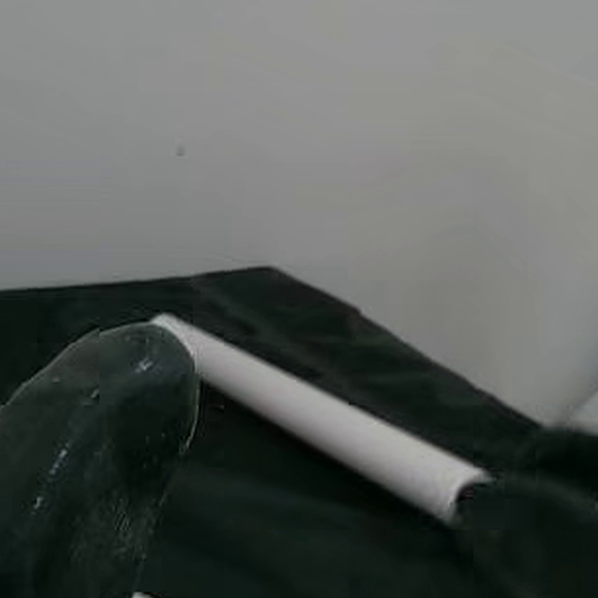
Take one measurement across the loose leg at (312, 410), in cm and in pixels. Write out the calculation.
Physical size ~ 2.9 cm
Endpoints: (299, 438), (321, 392)
Apparent size = sqrt((321 - 299)**2 + (438 - 392)**2) = 51 px
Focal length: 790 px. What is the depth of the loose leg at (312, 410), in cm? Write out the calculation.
Depth = focal length * physical size / apparent size = 790 * 2.9 / 51 = 44.9 cm
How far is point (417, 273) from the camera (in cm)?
84.5
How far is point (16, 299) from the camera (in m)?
0.54
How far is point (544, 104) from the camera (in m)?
0.82
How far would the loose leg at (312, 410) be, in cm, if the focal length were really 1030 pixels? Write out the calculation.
Depth = focal length * physical size / apparent size = 1030 * 2.9 / 51 = 58.6 cm
